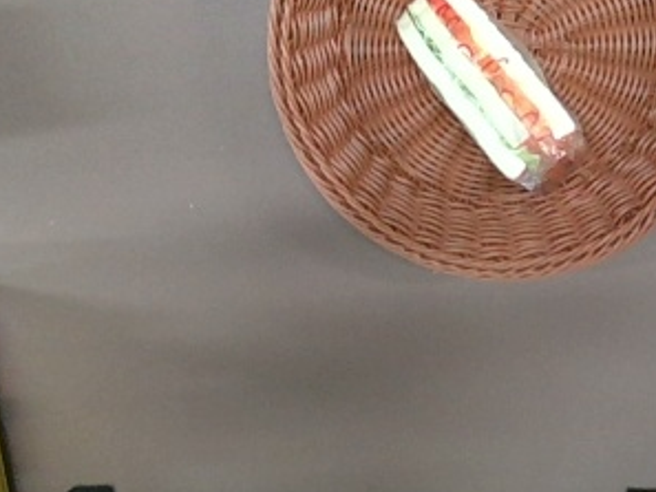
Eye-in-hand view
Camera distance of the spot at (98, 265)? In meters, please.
Approximately 0.65 m.

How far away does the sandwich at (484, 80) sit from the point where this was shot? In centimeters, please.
Approximately 48 cm.

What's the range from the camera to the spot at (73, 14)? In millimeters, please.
Approximately 605 mm.

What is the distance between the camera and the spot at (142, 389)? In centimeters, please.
Approximately 67 cm.

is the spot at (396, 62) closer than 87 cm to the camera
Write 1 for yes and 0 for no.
1

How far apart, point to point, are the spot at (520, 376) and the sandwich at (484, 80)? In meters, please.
Approximately 0.25 m.

